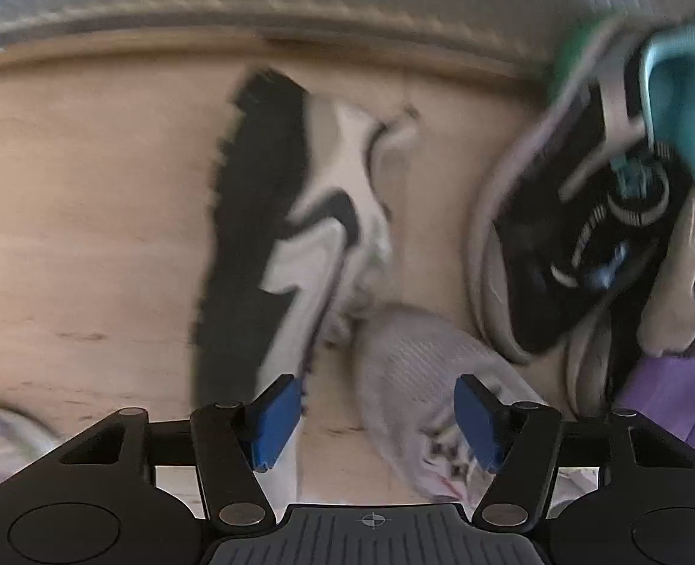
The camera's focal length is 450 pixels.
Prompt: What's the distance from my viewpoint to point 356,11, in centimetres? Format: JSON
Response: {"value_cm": 23.4}

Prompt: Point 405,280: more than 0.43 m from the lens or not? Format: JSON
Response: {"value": false}

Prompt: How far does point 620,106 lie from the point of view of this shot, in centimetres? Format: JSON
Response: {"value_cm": 19.0}

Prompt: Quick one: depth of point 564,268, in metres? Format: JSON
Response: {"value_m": 0.240}

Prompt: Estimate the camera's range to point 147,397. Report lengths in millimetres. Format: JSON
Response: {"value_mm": 256}

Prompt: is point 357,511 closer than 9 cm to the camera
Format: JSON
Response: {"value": true}

